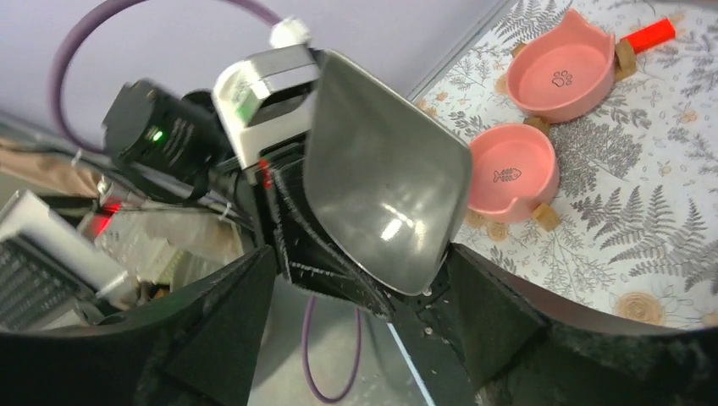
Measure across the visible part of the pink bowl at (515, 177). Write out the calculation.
True span: about 13.2 cm
Edges: (513, 123), (513, 222)
Apparent span = 222 - 123 = 99 px
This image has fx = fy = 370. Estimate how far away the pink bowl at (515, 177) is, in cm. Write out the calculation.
Distance from the camera = focal length * true span / apparent span = 370 * 13.2 / 99 = 49.3 cm
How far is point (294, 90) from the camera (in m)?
0.198
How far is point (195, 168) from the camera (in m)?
0.261
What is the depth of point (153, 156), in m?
0.237
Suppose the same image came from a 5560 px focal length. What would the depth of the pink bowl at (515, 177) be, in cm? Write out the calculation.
Distance from the camera = focal length * true span / apparent span = 5560 * 13.2 / 99 = 741.3 cm
